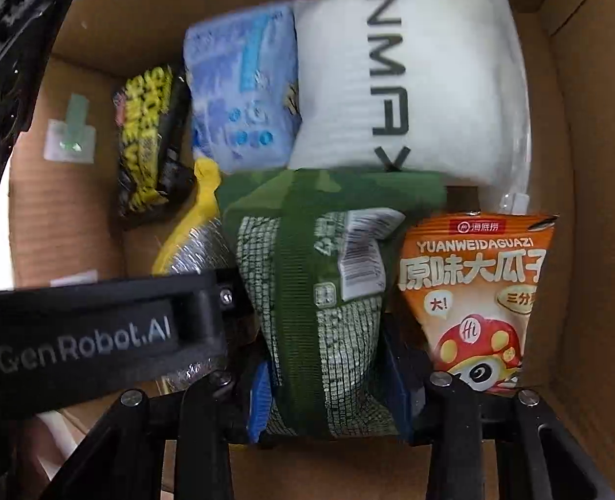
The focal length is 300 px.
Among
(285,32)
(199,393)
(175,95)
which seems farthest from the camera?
(175,95)

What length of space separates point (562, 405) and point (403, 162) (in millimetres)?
185

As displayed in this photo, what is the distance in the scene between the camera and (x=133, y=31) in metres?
0.126

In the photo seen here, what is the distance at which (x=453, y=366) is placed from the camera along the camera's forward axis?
0.108 m

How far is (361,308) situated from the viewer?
0.308ft

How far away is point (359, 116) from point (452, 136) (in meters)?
0.032

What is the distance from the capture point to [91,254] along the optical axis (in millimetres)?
188

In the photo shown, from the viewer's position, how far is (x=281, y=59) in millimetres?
119

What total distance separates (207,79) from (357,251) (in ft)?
0.373

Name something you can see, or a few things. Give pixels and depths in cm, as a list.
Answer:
- orange seed bag (476, 293): 10.3 cm
- green snack bag (325, 293): 9.1 cm
- white pillow-like pack (408, 78): 8.5 cm
- sponge (193, 239): 12.7 cm

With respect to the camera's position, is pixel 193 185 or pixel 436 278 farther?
pixel 193 185

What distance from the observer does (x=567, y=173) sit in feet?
0.357

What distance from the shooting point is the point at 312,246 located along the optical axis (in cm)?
9.1

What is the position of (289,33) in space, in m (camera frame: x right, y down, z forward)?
(-0.010, -0.102, 0.115)

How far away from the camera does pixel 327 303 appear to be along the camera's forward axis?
0.091 metres

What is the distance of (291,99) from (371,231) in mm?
77

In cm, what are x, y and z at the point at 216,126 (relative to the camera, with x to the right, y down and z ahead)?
(-4.4, -5.9, 13.2)

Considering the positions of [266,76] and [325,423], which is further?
[266,76]
